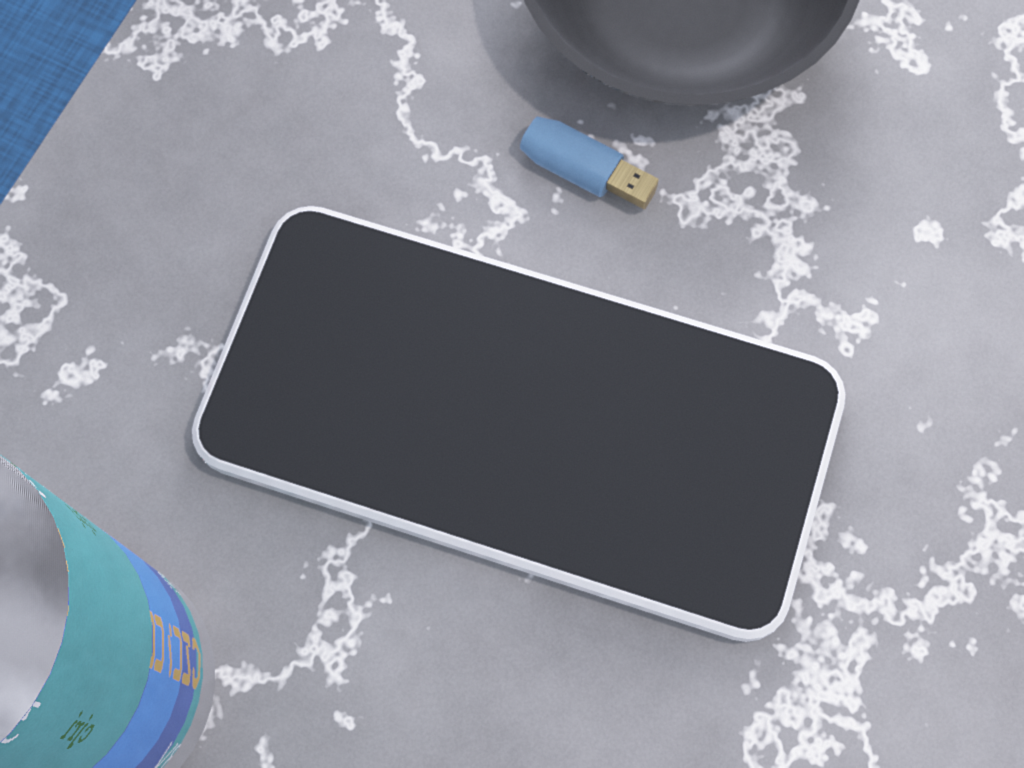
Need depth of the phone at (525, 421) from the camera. 37.1 centimetres
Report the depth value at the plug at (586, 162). 39.2 centimetres
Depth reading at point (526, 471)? 36.7 centimetres
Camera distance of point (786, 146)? 40.4 centimetres
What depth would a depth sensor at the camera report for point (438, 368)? 37.6 centimetres
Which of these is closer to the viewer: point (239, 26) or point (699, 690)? point (699, 690)
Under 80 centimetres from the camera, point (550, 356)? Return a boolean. true
